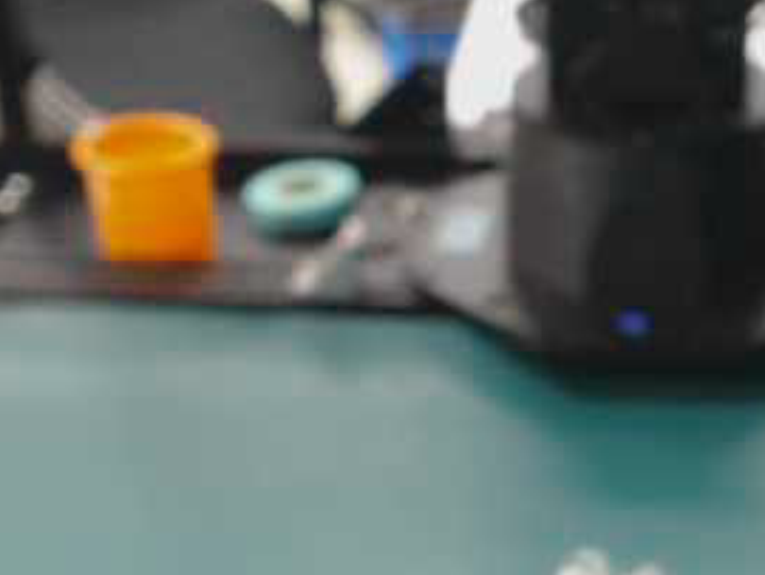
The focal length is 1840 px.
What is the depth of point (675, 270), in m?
0.795
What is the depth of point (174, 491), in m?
0.701
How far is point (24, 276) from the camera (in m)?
0.850
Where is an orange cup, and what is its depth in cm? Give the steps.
Position in the image: (148, 162)
Edges: (86, 188), (213, 188)
Span in the image = 213 - 86 = 127 px
Physical span: about 5.8 cm
Depth = focal length * physical span / span in the image = 1840 * 5.8 / 127 = 84.0 cm
